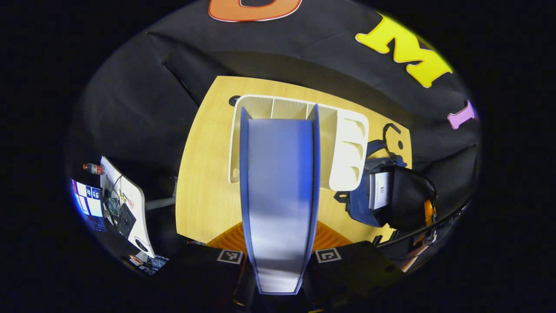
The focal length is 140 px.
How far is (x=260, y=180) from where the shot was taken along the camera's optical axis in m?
0.079

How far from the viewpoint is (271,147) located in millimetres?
80

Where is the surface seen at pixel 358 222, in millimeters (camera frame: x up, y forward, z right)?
(-320, 471, 357)

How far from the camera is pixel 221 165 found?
444 mm

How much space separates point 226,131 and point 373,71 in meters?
0.590

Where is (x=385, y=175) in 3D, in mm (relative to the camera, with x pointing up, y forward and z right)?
(-84, 457, 465)

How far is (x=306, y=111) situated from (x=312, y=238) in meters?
0.320

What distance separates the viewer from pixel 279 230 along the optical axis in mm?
76

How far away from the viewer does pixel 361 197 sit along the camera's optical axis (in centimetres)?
47.0

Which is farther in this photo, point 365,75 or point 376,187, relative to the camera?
point 376,187

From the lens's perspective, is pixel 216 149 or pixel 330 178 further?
pixel 216 149

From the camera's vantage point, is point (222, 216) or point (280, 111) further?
point (222, 216)

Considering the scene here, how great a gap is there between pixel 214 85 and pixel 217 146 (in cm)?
33.4

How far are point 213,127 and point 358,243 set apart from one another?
531 mm

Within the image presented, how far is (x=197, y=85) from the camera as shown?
581mm

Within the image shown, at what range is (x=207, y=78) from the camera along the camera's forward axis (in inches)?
20.73

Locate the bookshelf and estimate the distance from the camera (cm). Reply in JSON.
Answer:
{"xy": [347, 152], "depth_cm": 33.1}

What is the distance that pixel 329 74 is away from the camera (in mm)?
394
